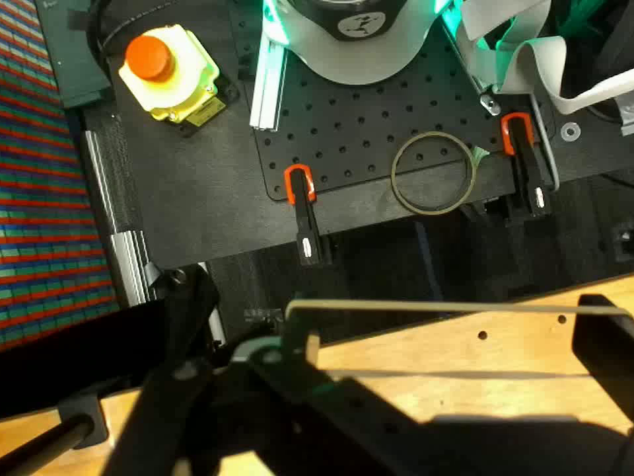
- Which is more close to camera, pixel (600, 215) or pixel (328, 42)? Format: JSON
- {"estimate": "pixel (328, 42)"}
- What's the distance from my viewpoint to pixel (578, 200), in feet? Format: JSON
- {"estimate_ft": 4.3}
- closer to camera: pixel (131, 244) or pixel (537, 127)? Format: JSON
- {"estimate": "pixel (537, 127)"}
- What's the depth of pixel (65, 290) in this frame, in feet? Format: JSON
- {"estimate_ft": 4.0}
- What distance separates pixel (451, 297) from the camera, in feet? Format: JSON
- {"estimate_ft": 4.5}
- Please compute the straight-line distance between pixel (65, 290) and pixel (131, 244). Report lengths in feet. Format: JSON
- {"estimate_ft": 0.9}
